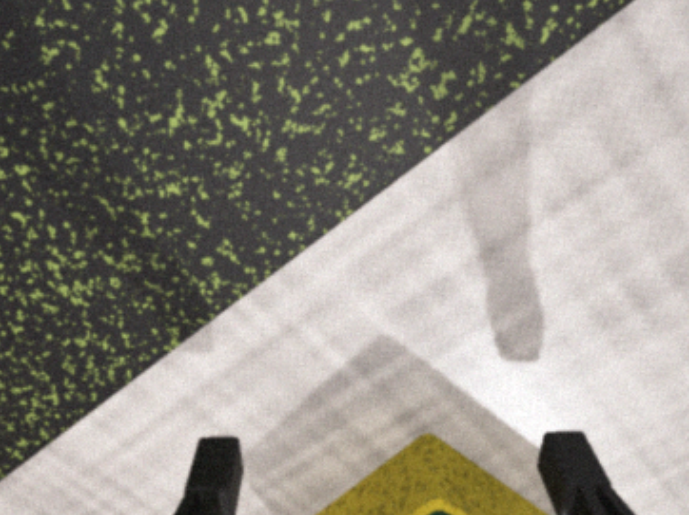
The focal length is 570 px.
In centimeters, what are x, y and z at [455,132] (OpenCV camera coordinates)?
(2.1, -2.3, 10.8)

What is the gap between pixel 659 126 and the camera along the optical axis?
4.18 inches

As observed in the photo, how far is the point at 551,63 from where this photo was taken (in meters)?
0.101

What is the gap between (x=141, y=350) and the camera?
0.437 feet

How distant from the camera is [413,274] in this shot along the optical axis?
12.2cm

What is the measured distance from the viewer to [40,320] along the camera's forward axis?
0.130 meters

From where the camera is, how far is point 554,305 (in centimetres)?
12.5

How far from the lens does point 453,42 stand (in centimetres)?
10.0

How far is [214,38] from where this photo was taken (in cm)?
10.1

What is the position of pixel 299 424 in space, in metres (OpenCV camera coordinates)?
(-0.011, 0.042, 0.143)

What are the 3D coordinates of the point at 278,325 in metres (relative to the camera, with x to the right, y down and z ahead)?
(-0.015, 0.016, 0.128)

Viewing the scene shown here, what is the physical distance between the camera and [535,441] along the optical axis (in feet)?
0.472

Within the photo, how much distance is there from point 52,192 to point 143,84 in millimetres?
31
